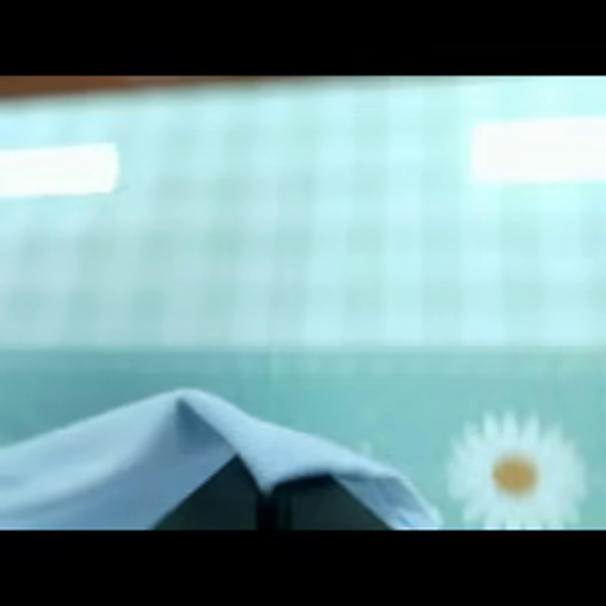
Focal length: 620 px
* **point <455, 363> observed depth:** 0.546 m
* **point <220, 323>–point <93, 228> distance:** 0.177 m
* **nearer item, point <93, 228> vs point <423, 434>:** point <423, 434>
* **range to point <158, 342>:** 0.595 m
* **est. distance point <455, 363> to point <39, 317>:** 0.405 m
